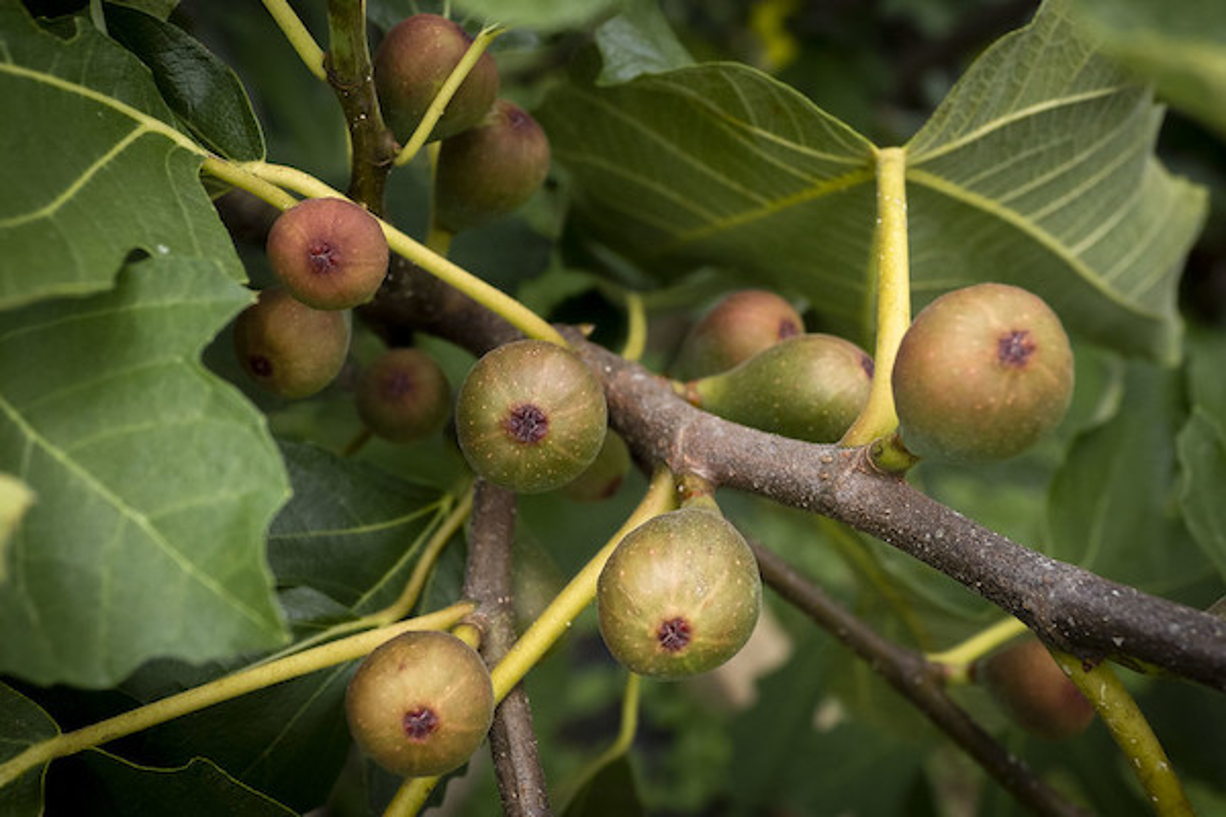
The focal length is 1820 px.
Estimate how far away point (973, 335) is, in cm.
32.4
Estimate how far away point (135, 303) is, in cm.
33.1
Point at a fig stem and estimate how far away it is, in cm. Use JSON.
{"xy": [887, 295], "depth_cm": 37.7}
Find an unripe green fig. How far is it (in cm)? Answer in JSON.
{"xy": [981, 374], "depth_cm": 32.2}
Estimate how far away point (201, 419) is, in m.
0.321
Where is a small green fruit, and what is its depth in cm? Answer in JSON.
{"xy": [793, 389], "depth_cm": 39.0}
